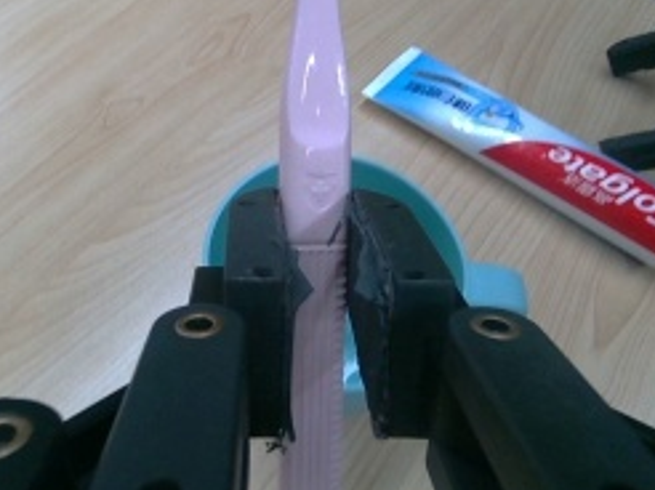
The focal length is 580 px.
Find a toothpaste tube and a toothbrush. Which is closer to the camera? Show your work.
Toothpaste tube: pixel (643, 217), depth ~ 29.5 cm
Toothbrush: pixel (312, 174), depth ~ 10.0 cm
Depths: 10.0 < 29.5
Closer: toothbrush
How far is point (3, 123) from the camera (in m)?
0.325
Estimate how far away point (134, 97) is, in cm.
34.3
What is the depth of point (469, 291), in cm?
19.8
